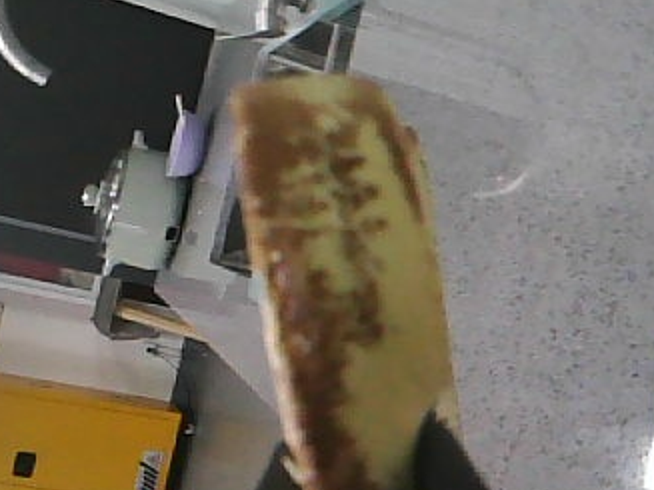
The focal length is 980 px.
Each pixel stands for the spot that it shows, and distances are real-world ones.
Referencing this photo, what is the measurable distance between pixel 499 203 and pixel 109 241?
1375 mm

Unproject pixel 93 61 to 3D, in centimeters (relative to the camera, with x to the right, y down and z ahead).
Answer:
(-46.1, -36.3, 195.7)

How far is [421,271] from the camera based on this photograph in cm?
9.7

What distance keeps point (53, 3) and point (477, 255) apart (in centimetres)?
158.1

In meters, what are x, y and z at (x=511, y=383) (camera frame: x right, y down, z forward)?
(0.092, 0.069, 0.490)

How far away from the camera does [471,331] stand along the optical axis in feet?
1.789

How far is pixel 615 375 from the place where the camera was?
0.411 m

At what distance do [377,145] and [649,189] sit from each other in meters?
0.350

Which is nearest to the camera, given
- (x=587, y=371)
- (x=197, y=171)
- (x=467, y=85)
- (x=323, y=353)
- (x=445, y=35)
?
(x=323, y=353)

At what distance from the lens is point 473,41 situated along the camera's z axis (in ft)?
2.138

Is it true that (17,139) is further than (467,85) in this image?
Yes

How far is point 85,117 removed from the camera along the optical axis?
196.0 centimetres

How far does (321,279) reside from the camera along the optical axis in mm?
91

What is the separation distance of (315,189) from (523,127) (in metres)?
0.474

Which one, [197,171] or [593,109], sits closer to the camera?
[593,109]

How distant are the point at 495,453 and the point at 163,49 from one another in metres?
1.627

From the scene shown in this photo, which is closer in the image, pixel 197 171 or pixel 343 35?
pixel 343 35

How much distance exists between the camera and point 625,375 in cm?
40.3

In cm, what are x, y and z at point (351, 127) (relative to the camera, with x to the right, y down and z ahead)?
(0.2, -1.1, 9.4)

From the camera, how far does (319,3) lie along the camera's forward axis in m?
1.141

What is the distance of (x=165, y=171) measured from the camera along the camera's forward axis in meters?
1.833

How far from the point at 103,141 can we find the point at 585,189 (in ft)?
5.300

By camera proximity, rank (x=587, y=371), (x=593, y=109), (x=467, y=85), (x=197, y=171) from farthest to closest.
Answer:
(x=197, y=171), (x=467, y=85), (x=593, y=109), (x=587, y=371)
